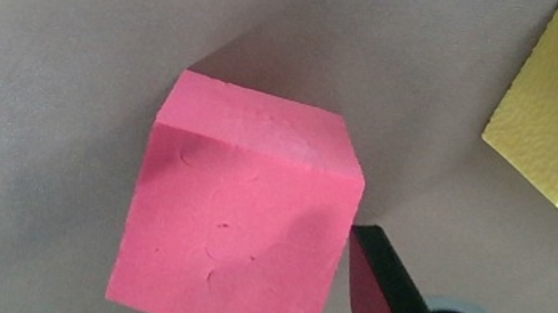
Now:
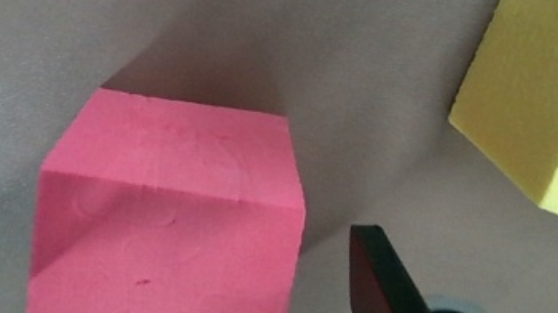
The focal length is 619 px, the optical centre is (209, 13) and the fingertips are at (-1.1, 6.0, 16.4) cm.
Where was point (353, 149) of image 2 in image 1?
[396, 151]
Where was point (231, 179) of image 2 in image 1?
[304, 153]
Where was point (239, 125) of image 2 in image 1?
[305, 115]
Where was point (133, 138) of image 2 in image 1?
[221, 111]
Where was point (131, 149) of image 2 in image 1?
[222, 118]
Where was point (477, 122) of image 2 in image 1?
[508, 139]
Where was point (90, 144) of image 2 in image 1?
[189, 109]
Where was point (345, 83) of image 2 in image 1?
[396, 94]
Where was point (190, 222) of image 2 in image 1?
[269, 181]
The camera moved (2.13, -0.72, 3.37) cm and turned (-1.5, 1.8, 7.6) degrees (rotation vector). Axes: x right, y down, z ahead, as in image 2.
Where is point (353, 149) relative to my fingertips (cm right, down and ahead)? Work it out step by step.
Match in image 1: (396, 151)
Lens distortion: small
Without the rotation = (396, 151) rotated by (1.5, -1.8, -7.6) degrees = (389, 109)
Parallax in y = 109 - 149 = -40 px
Pixels from centre = 109 - 13 = 96 px
Depth = (focal length * move down - pixels from centre * move ahead) / parallax = (619 * (-0.72) - 96 * 3.37) / (-40) = (-445.68 - 323.52) / (-40) = -769.2 / (-40) = 19.2 cm
Right of the camera = (x - centre x) * depth / focal length = (353 - 209) * 19.2 / 619 = 4.5 cm
Down from the camera = (y - centre y) * depth / focal length = (149 - 13) * 19.2 / 619 = 4.2 cm
From the fingertips = (right, down, depth) - fingertips = (4.5, 4.2, 19.2) - (-1.1, 6.0, 16.4) = (5.6, -1.8, 2.8) cm
Is that point where the fingertips would close? no
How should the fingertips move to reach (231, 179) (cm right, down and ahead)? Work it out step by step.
Match in image 1: (304, 153)
Lens distortion: small
Without the rotation = (304, 153) rotated by (1.5, -1.8, -7.6) degrees = (300, 123)
Parallax in x = 300 - 231 = 69 px
Pixels from centre = 300 - 209 = 91 px
Depth = (focal length * move right - pixels from centre * move ahead) / parallax = (619 * 2.13 - 91 * 3.37) / 69 = (1318.47 - 306.67) / 69 = 1011.8 / 69 = 14.7 cm
Right of the camera = (x - centre x) * depth / focal length = (231 - 209) * 14.7 / 619 = 0.5 cm
Down from the camera = (y - centre y) * depth / focal length = (179 - 13) * 14.7 / 619 = 3.9 cm
From the fingertips = (right, down, depth) - fingertips = (0.5, 3.9, 14.7) - (-1.1, 6.0, 16.4) = (1.6, -2.1, -1.7) cm
Is that point where the fingertips would close? no
